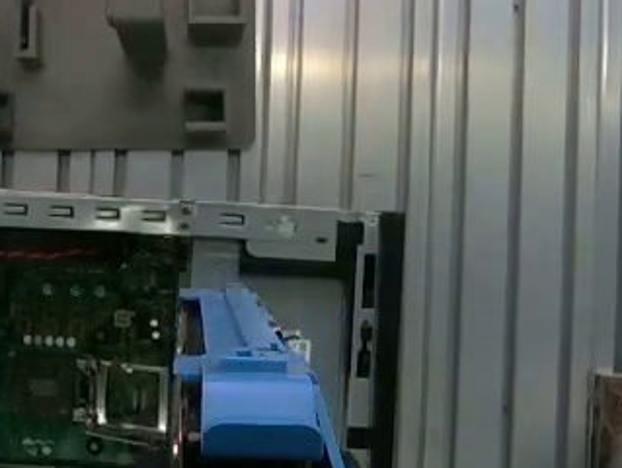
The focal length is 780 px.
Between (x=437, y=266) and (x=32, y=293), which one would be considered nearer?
(x=32, y=293)

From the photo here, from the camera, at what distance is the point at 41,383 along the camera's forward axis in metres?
0.507

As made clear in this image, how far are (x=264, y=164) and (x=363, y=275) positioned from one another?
186 mm

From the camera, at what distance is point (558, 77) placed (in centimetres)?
58.0

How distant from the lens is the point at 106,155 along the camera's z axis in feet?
1.728

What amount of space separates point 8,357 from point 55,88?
18.7cm

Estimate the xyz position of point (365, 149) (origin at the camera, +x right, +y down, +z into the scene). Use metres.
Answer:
(0.037, -0.061, 0.560)

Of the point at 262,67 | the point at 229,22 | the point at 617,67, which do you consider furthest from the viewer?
the point at 617,67

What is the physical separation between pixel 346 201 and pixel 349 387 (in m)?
0.197

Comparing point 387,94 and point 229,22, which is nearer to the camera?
point 229,22

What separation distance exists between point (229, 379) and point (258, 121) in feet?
1.410

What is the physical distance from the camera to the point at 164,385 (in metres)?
0.513

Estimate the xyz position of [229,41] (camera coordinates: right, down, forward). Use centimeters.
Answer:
(-5.6, -13.2, 52.5)

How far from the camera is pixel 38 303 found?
0.505m

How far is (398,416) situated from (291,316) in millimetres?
211

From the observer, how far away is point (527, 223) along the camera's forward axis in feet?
1.902

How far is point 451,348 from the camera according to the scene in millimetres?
574

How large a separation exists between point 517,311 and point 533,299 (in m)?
0.014

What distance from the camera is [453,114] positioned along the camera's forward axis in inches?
22.40

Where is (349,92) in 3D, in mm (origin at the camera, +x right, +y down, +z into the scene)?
(27, -101, 557)

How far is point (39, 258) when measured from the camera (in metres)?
0.500

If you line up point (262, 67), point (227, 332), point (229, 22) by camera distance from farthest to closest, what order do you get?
1. point (262, 67)
2. point (229, 22)
3. point (227, 332)

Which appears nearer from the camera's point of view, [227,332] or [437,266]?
[227,332]
